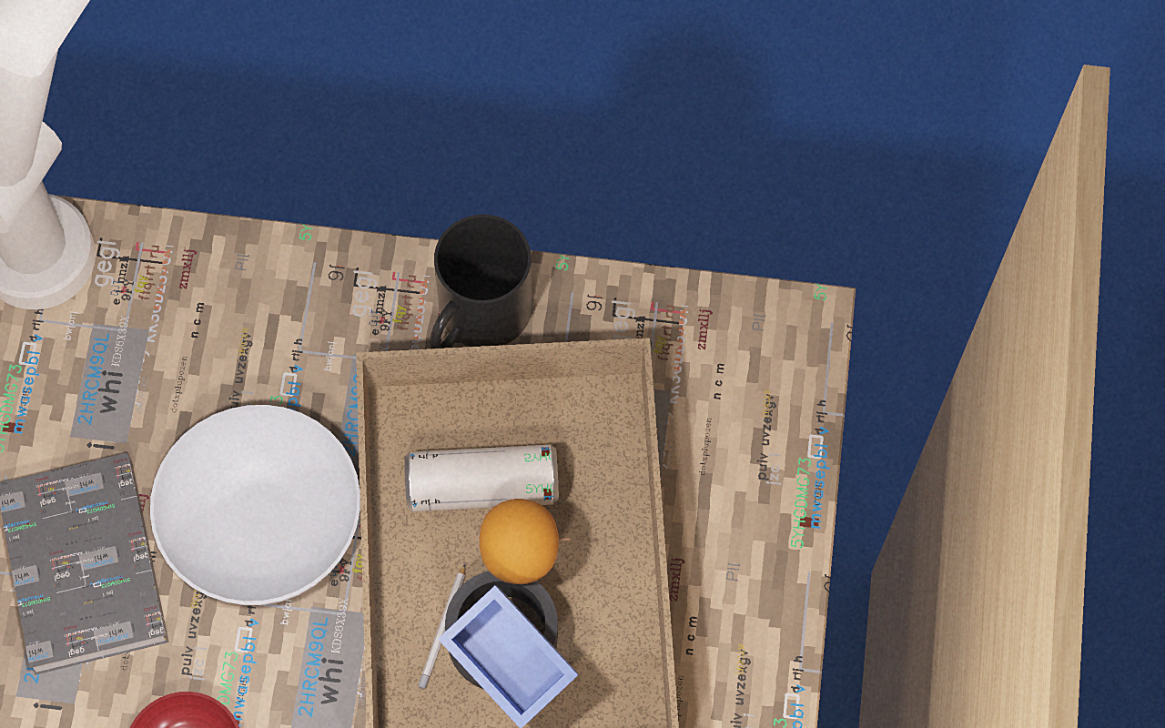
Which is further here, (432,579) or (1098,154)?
(432,579)

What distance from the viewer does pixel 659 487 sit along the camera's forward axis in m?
2.164

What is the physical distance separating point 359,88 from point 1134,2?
3.540 ft

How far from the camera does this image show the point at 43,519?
2.199 meters

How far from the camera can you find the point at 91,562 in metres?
2.185

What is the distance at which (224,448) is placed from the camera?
7.307ft

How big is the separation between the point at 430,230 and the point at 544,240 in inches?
5.99

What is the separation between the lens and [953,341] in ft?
10.749

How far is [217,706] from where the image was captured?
2.137 m

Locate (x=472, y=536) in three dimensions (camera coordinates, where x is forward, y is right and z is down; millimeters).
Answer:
(2221, -97, 153)

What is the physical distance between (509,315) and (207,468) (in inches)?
11.87

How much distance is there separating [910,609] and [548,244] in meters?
0.876

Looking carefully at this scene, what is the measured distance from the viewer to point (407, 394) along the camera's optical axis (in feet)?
7.444

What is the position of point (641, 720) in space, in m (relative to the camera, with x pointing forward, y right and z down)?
(2.162, 0.051, 0.308)

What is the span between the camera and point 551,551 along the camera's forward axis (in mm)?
2114

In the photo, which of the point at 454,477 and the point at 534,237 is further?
the point at 534,237

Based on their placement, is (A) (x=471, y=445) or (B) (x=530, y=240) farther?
(B) (x=530, y=240)
